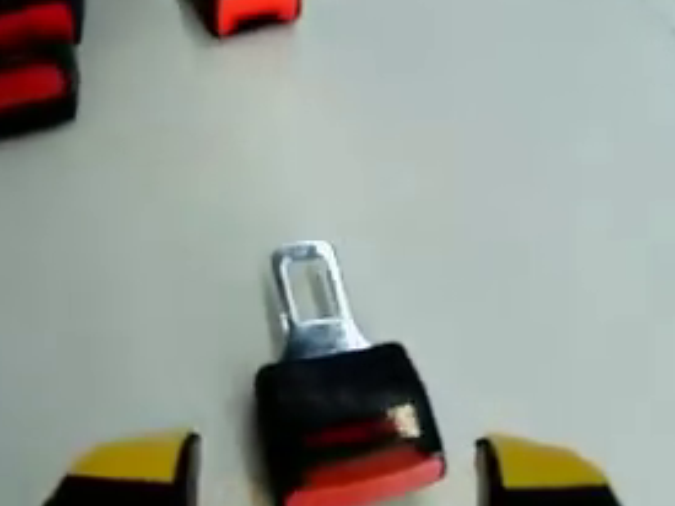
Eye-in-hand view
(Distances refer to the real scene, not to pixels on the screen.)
point-to-point distance the spot at (352,268)–the spot at (460,369) - 5 centimeters
the spot at (128,291) depth - 17 centimeters
closer: the spot at (352,268) or the spot at (612,214) - the spot at (352,268)
the spot at (460,369)-to-spot at (236,128) depth gap - 4 centimeters
range offset the spot at (632,124) behind the spot at (376,251) - 6 centimeters
